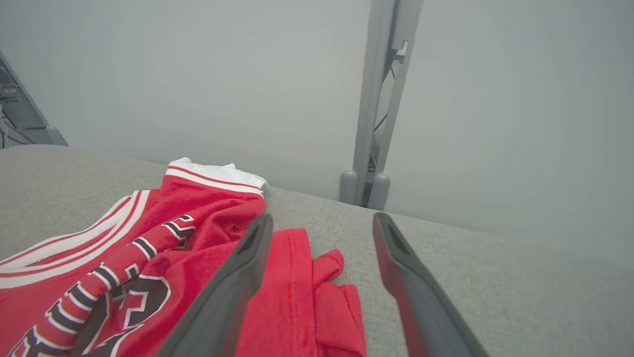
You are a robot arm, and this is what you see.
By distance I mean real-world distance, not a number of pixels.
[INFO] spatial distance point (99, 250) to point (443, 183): 22.5 in
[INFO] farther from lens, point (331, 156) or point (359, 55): point (331, 156)
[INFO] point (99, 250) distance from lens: 8.5 in
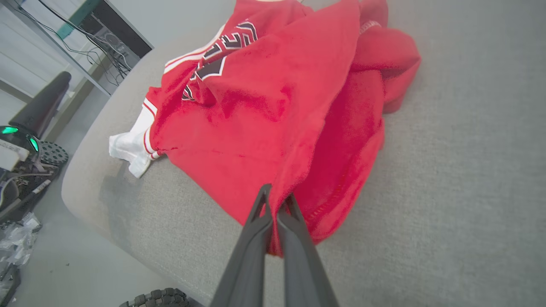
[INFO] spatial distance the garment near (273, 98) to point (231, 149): 2.6 in
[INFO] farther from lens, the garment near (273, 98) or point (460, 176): the garment near (273, 98)
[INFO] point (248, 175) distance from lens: 7.8 in
